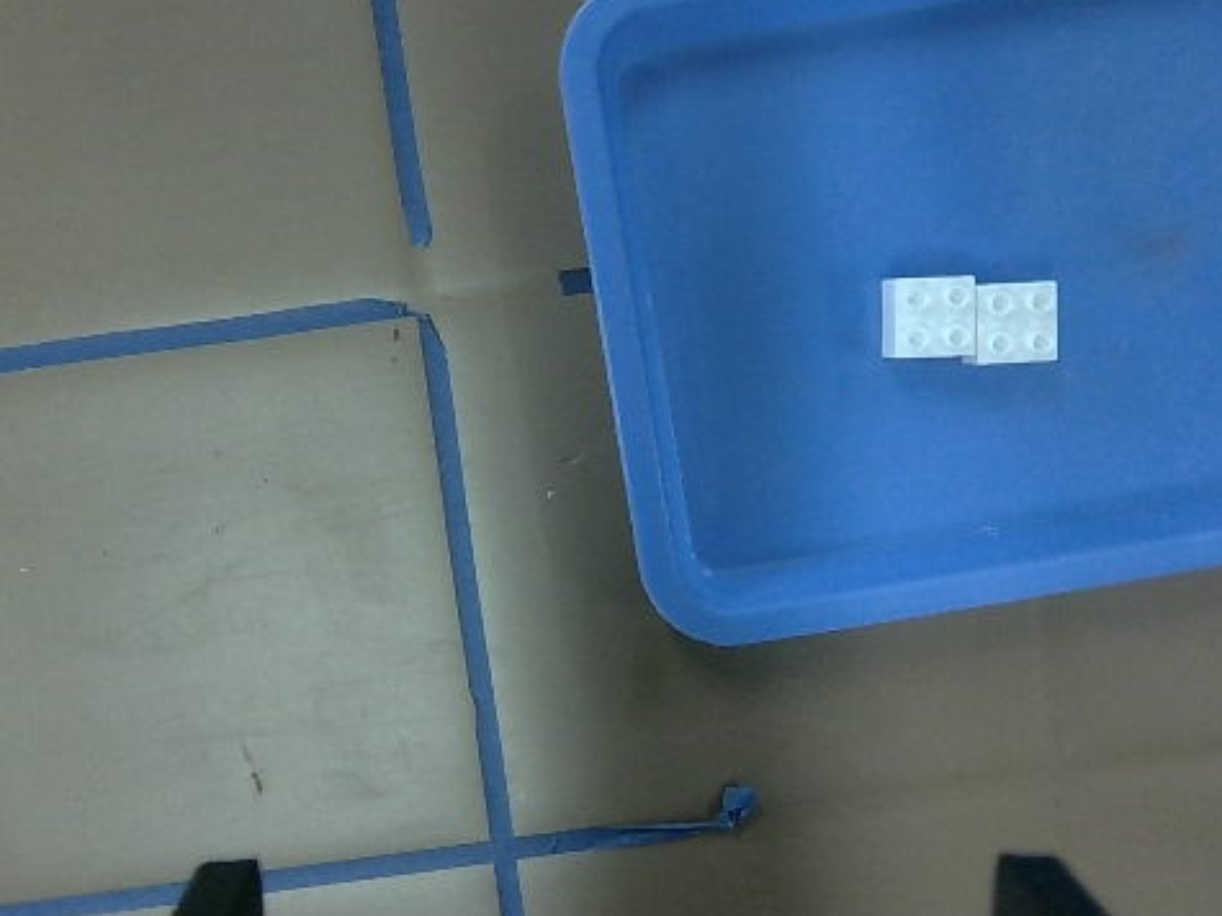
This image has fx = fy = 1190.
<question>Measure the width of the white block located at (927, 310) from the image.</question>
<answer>Approximately 35 millimeters.</answer>
